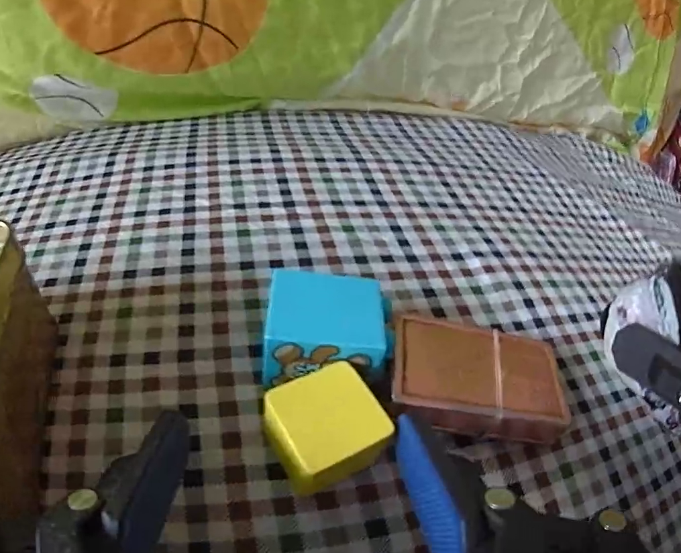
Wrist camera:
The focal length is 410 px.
> What's farther from the viewpoint: pixel 514,497 or pixel 218,101?
pixel 218,101
> What's farther from the viewpoint: pixel 49,449 or pixel 222,105?
pixel 222,105
> What's farther from the viewpoint: pixel 431,403 or pixel 182,505?
pixel 431,403
> What depth does the camera see pixel 616,258 at? No need to be exact.
25 cm
> Work out how far pixel 49,449 is from pixel 218,101. No need to be exact.
26 cm
